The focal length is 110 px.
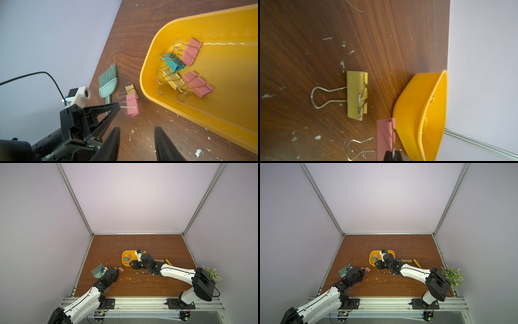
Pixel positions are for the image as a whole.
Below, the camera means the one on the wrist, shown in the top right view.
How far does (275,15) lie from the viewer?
8.1 cm

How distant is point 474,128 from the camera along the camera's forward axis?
2.095 ft

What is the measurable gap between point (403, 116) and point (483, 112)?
63.4cm

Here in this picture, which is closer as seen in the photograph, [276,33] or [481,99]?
[276,33]

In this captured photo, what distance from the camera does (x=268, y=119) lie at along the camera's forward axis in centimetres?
7.9

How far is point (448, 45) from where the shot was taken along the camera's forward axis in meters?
0.495

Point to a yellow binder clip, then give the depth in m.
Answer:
[356,95], 0.120 m

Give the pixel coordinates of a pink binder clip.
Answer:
(385, 142)

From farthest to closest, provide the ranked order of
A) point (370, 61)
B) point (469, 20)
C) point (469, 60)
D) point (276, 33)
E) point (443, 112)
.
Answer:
point (469, 60)
point (469, 20)
point (443, 112)
point (370, 61)
point (276, 33)

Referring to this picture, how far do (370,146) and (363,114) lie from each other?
0.060 metres

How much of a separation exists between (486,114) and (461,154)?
31.2 centimetres

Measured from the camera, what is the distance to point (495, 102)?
1.636 feet

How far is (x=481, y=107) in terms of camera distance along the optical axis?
0.551m

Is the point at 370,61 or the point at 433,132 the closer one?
the point at 370,61

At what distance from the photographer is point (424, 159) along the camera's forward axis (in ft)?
0.620

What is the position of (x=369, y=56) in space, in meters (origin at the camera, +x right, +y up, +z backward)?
(-0.026, 0.030, -0.148)

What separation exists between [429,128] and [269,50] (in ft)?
1.316

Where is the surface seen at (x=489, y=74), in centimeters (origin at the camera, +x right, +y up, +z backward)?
(44.5, 2.3, -45.8)

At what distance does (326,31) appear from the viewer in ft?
0.349
